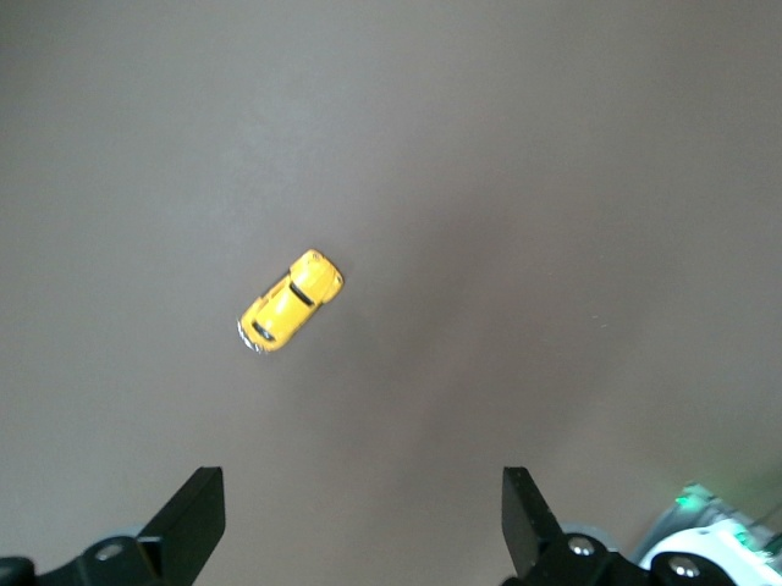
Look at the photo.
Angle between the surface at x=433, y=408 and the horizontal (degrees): 0 degrees
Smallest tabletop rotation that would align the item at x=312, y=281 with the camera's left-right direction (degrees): 42 degrees
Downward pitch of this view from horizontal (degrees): 77 degrees
